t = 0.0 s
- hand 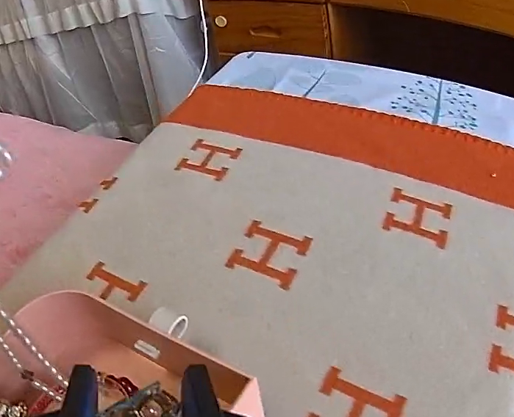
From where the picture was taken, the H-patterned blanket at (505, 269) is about 0.256 m away.
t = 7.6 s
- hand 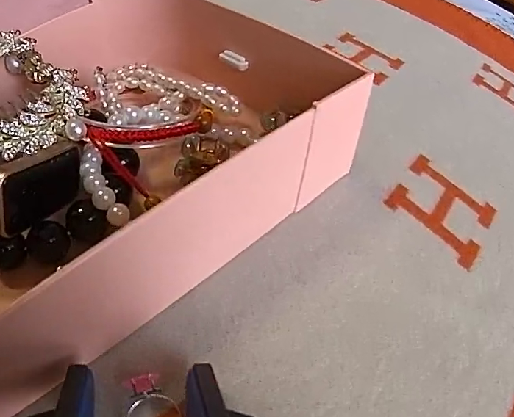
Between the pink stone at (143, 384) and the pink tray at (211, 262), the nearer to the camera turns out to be the pink stone.
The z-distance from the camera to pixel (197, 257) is 0.135 m.
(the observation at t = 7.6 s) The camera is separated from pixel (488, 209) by 0.188 m.
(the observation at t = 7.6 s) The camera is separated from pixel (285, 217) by 0.169 m.
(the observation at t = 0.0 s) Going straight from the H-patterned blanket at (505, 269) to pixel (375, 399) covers 0.124 m.
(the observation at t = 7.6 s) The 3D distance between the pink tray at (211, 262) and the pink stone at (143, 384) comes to 0.045 m.
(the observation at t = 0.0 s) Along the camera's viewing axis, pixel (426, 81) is 0.433 m out.
